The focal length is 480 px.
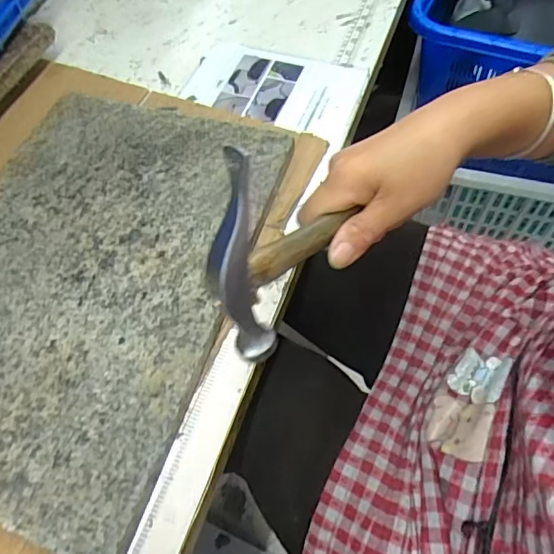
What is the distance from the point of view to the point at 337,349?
1.972 feet

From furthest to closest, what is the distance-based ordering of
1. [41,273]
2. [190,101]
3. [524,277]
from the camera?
[190,101], [524,277], [41,273]

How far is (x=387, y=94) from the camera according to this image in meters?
0.974

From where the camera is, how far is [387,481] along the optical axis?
1.392 feet

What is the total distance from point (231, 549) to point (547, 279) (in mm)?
763

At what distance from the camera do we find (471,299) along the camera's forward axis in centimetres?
48.3

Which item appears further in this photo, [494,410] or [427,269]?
[427,269]

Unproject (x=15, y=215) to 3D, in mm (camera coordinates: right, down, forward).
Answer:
(-267, -63, 469)

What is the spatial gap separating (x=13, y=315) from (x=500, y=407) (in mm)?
406

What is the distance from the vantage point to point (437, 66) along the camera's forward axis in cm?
83.2

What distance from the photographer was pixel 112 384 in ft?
1.269

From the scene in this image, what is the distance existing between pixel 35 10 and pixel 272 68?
0.410 metres

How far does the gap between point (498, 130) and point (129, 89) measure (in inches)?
18.00

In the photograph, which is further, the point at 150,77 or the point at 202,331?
the point at 150,77

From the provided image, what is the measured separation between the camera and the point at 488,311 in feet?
1.560

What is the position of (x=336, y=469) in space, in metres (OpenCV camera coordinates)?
(0.049, 0.158, 0.434)

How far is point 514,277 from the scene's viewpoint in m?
0.487

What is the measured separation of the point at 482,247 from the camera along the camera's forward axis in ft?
1.686

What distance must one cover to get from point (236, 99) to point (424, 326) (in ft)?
1.098

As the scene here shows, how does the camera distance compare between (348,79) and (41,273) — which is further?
(348,79)

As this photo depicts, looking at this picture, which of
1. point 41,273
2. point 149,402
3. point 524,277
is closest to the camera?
point 149,402

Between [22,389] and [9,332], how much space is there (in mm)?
55

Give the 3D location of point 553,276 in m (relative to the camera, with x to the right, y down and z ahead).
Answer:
(0.266, -0.005, 0.477)
